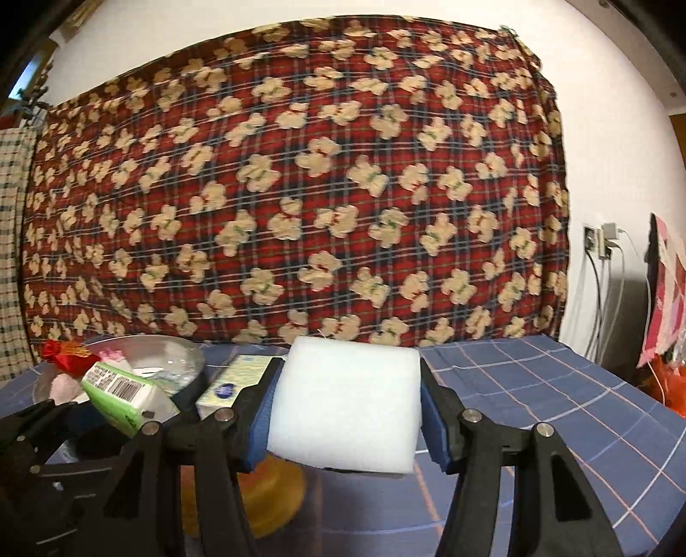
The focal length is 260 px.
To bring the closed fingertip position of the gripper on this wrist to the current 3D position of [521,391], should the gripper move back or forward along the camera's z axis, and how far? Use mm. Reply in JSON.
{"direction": "forward", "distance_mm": 184}

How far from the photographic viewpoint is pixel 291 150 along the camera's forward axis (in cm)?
41.0

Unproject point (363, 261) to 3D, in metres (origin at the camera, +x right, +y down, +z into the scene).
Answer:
(0.031, -0.062, 0.478)

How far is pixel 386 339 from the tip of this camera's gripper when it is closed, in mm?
405

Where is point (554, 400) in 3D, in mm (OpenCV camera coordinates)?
(301, 152, 269)

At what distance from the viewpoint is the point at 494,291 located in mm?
510

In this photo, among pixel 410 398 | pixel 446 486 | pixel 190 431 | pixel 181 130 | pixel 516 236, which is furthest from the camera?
pixel 516 236

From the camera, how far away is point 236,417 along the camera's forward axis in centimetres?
7.1

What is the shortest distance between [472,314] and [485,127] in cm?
42.8

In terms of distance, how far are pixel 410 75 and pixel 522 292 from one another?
1.781 feet

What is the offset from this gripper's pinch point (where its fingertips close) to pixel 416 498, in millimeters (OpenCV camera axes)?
(58, 134, 38)

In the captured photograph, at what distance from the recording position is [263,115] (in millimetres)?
407

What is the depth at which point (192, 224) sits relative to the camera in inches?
16.53

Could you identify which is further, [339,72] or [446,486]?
[339,72]

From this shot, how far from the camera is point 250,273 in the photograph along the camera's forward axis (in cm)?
45.8

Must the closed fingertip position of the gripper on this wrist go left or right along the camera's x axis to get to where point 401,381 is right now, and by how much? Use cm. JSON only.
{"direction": "right", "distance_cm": 2.0}

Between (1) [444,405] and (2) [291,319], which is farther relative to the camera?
(2) [291,319]

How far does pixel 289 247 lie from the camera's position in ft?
1.491

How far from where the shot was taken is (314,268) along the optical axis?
0.471 m

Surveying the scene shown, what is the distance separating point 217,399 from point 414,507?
21.0 centimetres

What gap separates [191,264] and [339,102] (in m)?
0.420

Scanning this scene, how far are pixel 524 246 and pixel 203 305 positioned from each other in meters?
0.699

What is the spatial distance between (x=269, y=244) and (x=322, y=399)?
401 millimetres

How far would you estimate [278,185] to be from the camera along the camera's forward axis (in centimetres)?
42.3

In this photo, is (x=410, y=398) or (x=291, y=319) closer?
(x=410, y=398)

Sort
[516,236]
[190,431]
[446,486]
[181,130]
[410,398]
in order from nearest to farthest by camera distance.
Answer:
[190,431], [410,398], [446,486], [181,130], [516,236]

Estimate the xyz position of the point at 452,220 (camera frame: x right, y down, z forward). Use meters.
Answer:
(0.213, -0.149, 0.481)
